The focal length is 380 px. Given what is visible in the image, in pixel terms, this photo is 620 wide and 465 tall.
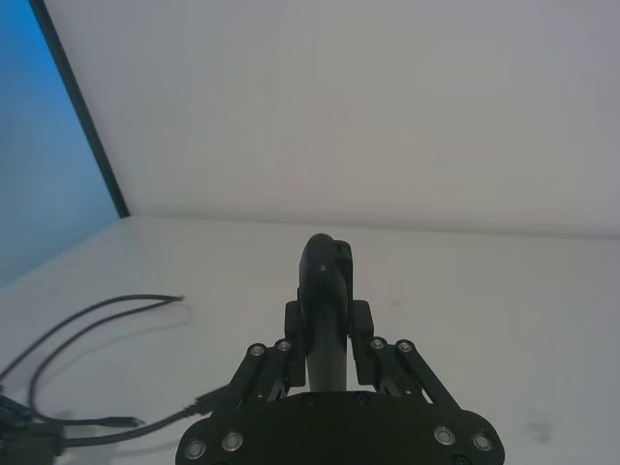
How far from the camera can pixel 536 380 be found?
335 mm

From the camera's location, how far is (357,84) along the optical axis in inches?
21.25

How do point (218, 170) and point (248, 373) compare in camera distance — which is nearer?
point (248, 373)

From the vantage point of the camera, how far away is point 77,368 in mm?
400

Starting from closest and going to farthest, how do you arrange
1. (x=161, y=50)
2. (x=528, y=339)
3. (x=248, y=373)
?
1. (x=248, y=373)
2. (x=528, y=339)
3. (x=161, y=50)

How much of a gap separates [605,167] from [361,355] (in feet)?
1.653

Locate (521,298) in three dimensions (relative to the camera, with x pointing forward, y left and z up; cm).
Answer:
(42.8, -23.7, -7.5)

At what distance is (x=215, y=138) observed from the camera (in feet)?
2.188

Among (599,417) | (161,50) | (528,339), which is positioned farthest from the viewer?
(161,50)

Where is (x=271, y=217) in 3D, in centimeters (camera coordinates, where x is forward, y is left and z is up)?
(71.7, 7.5, 2.8)

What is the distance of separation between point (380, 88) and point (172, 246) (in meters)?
0.401

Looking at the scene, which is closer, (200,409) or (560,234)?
(200,409)

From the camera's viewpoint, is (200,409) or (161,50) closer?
(200,409)

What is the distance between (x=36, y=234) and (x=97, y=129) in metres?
0.233

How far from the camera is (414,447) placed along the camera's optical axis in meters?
0.094

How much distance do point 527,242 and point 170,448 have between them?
49.1 cm

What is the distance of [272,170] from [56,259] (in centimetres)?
38.3

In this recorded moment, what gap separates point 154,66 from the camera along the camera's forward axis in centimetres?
63.4

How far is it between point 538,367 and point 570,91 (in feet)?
1.089

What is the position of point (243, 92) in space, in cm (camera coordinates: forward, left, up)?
(60.4, 10.9, 22.3)

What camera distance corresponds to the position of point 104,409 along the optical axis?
0.351 metres

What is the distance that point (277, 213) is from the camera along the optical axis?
70.8 centimetres

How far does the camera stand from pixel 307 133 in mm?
604
